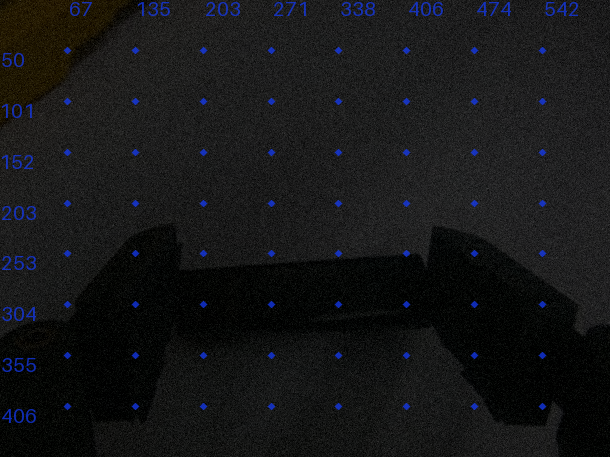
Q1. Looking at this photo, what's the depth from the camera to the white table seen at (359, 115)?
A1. approximately 15.6 centimeters

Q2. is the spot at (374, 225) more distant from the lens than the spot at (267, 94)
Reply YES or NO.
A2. NO

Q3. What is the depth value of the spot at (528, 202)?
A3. approximately 14.4 centimeters

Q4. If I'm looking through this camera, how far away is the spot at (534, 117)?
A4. approximately 16.4 centimeters

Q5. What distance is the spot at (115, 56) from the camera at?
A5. approximately 15.8 centimeters

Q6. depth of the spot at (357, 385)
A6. approximately 10.9 centimeters

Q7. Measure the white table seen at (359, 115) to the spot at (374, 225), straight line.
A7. approximately 4.7 centimeters

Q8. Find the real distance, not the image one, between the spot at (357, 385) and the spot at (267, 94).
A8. approximately 10.8 centimeters

